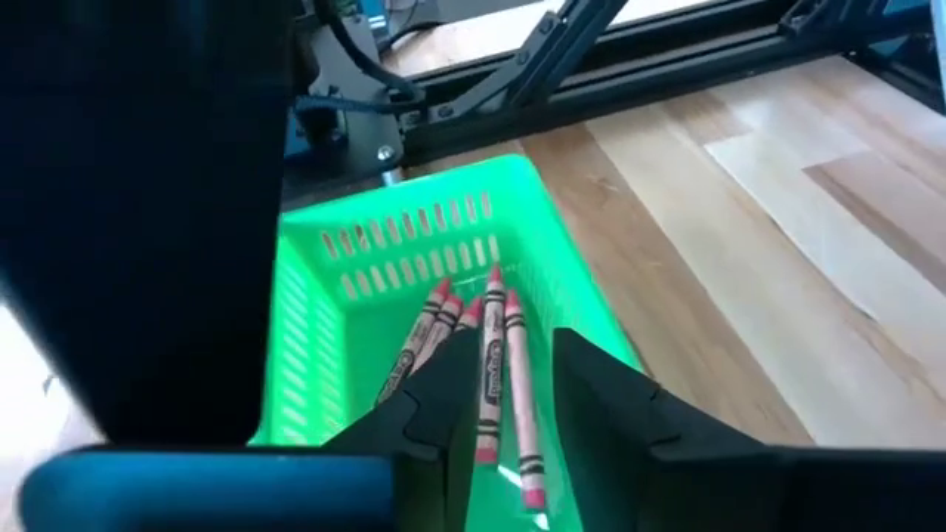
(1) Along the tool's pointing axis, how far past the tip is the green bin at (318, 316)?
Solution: That'd be 90 millimetres.
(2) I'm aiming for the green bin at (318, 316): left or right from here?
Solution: It's left for the green bin at (318, 316).
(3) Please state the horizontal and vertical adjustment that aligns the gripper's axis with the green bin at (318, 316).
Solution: It's 78 millimetres to the left and 34 millimetres down.
